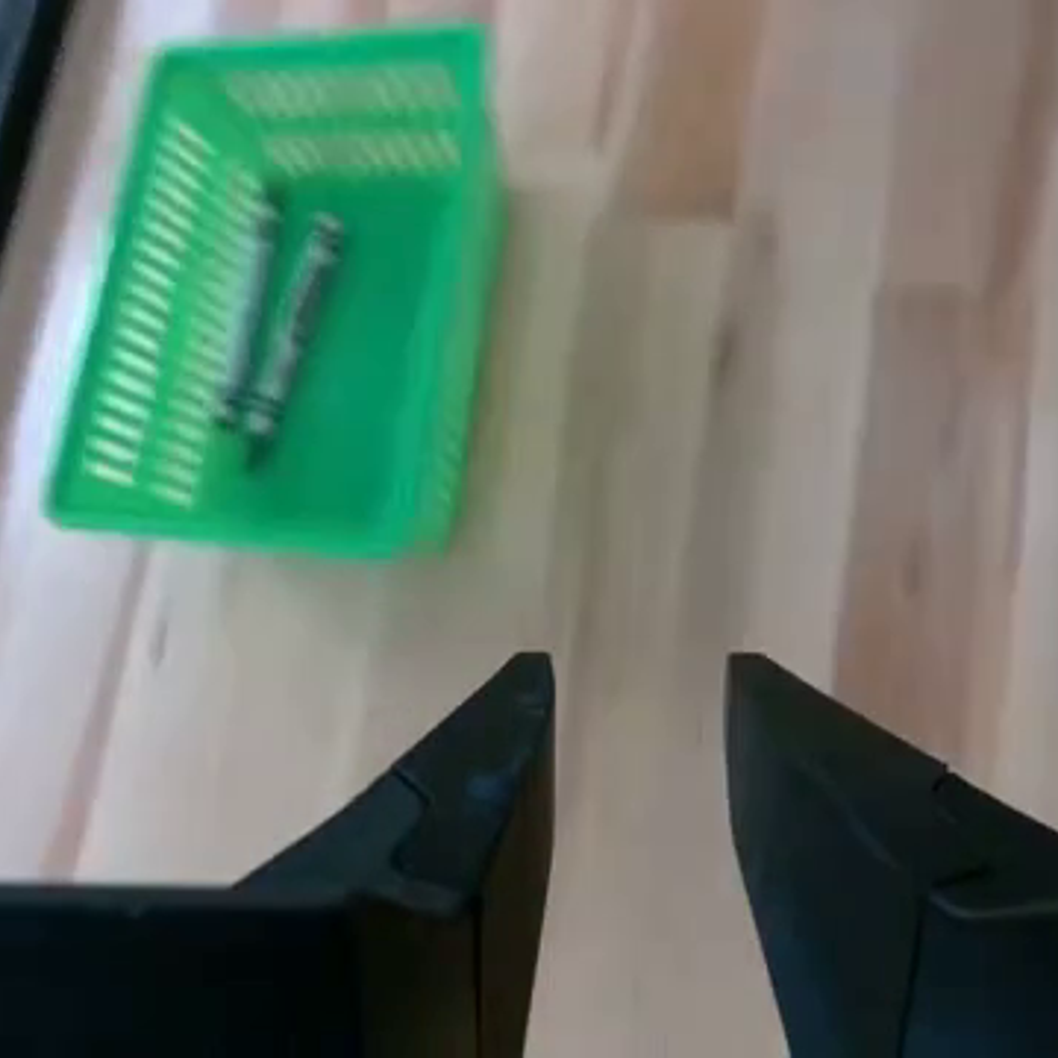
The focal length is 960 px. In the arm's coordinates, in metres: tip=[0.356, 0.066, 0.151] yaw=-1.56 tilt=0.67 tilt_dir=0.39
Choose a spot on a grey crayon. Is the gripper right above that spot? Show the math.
Grey crayon: pixel (265, 407)
Where the gripper would land: (765, 756)
Offset right in the image ≈ -0.152 m
Offset up in the image ≈ 0.111 m
Image right, in the arm's axes = (cos(yaw), sin(yaw)) = (cos(-1.56), sin(-1.56)) = (0.011, -1.000)
Image up, in the arm's axes = (-sin(yaw), cos(yaw)) = (1.000, 0.011)
Move = offset right × image right + offset up × image up = -0.152 × (0.011, -1.000) + 0.111 × (1.000, 0.011) = (0.109, 0.153) m
Goal = tip + move = (0.356, 0.066) + (0.109, 0.153) = (0.465, 0.219) m
Length of the move = √(0.109² + 0.153²) = 0.188 m
Lined up (within 0.02 m)? 0.188 ≥ 0.02, so no
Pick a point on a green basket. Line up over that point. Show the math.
Green basket: pixel (342, 119)
Where the gripper would land: (765, 756)
Offset right in the image ≈ -0.117 m
Offset up in the image ≈ 0.194 m
Image right, in the arm's axes = (cos(yaw), sin(yaw)) = (cos(-1.56), sin(-1.56)) = (0.011, -1.000)
Image up, in the arm's axes = (-sin(yaw), cos(yaw)) = (1.000, 0.011)
Move = offset right × image right + offset up × image up = -0.117 × (0.011, -1.000) + 0.194 × (1.000, 0.011) = (0.193, 0.119) m
Goal = tip + move = (0.356, 0.066) + (0.193, 0.119) = (0.549, 0.185) m
Length of the move = √(0.193² + 0.119²) = 0.227 m
Lined up before the move (within 0.02 m)? 0.227 ≥ 0.02, so no
